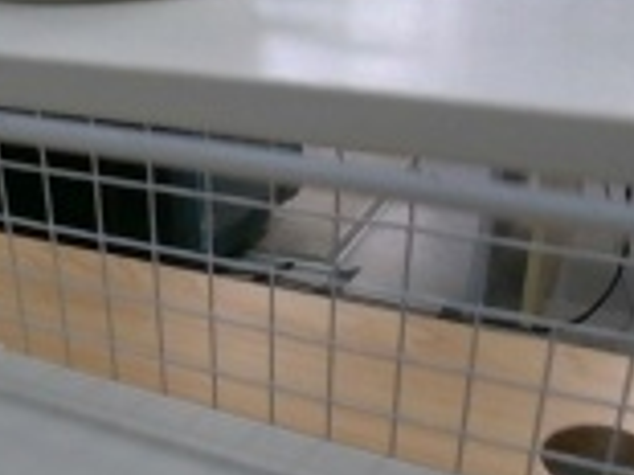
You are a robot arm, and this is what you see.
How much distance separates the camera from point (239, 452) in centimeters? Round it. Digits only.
35

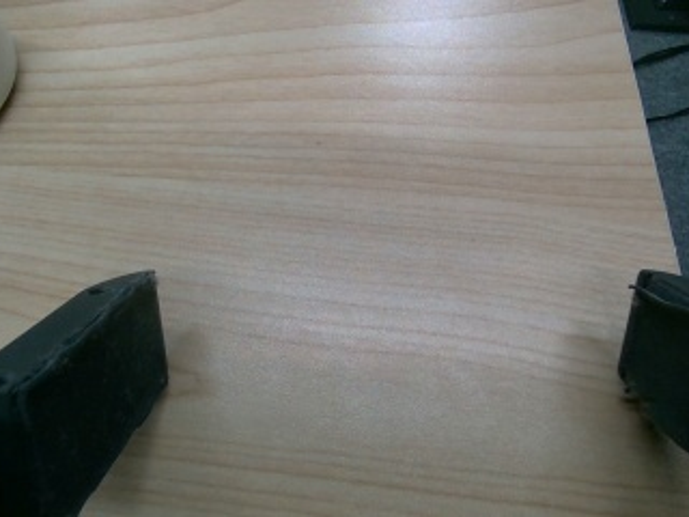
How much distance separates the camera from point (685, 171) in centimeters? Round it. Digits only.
98

